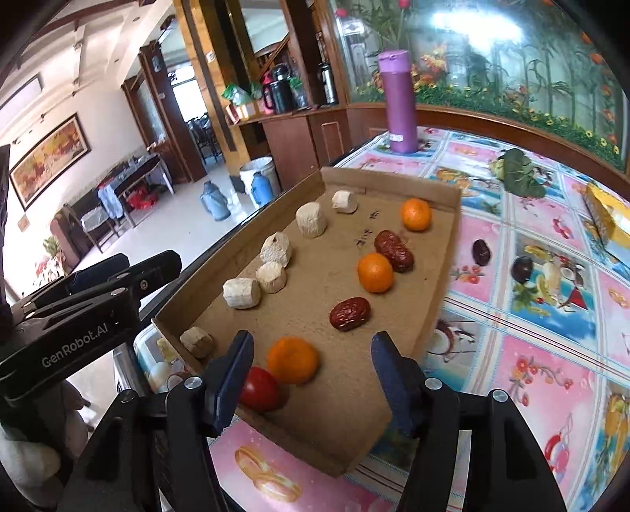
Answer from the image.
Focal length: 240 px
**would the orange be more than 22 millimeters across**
Yes

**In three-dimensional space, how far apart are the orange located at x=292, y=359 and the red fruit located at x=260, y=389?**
Estimated: 29 millimeters.

